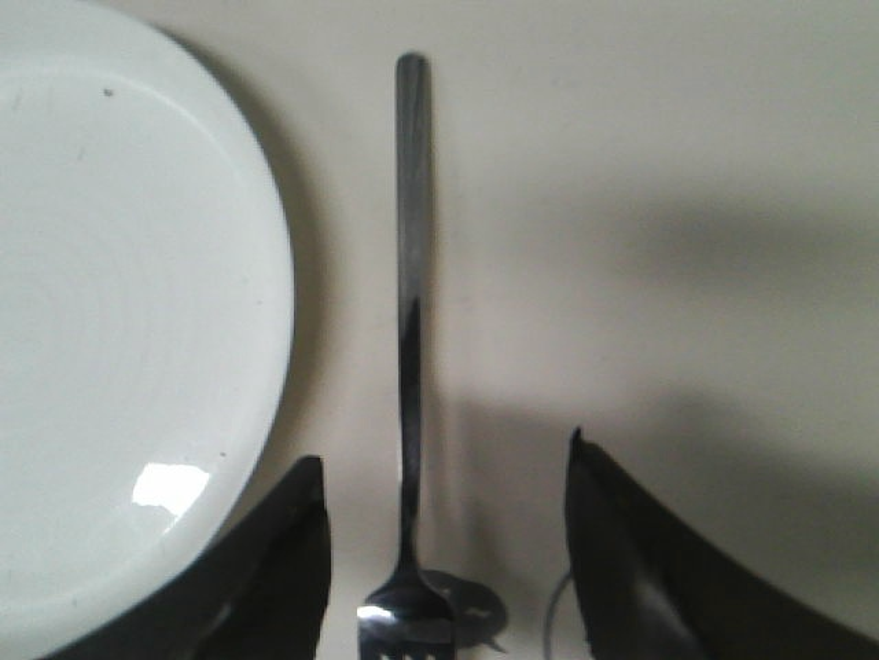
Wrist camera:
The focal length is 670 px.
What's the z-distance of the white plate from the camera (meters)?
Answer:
0.191m
